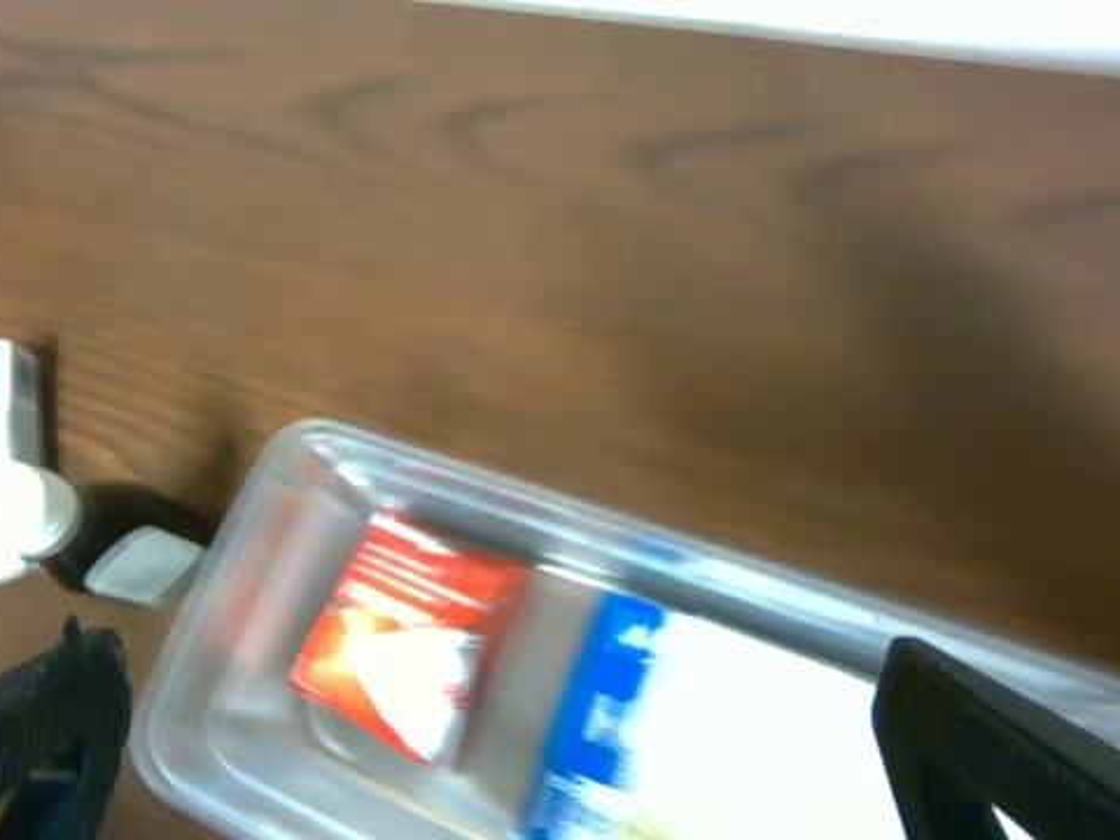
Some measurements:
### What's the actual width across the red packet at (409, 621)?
6.6 cm.

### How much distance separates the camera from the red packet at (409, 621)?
30.0 cm.

